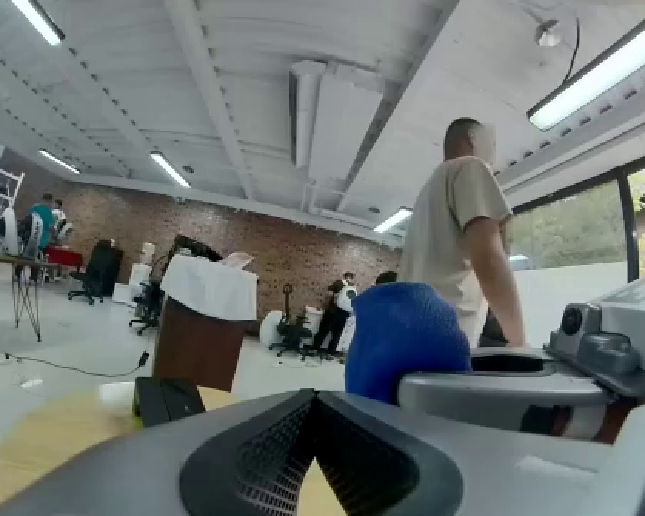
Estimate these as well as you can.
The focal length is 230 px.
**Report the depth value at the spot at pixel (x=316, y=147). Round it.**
8 feet

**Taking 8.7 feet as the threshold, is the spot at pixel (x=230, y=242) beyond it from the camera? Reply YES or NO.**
YES

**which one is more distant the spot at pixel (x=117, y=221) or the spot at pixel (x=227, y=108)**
the spot at pixel (x=117, y=221)

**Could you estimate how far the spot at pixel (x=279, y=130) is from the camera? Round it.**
9 feet

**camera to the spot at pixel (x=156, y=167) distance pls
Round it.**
13 feet

